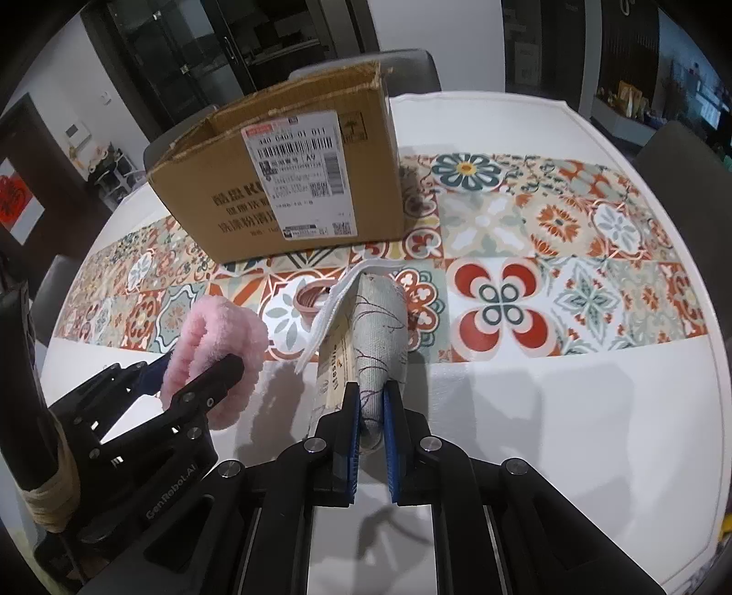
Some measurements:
From the camera's point of view, how much farther is the spot at (555,403) than the spot at (337,444)?
89mm.

Tell me: the spot at (503,502) or the spot at (271,431), which is nearer the camera?
The spot at (503,502).

For my depth test, please say which of the spot at (344,255) and the spot at (221,452) is the farther object.
The spot at (344,255).

Measure the spot at (457,454) to the spot at (271,431), straight line.
178mm.

In this picture, how far from the camera is the spot at (457,454)?
72mm.

I'd like to know the distance between the spot at (337,444) and the spot at (221,452).
190mm.

Distance between the spot at (555,403) and the spot at (344,255) please
231mm.

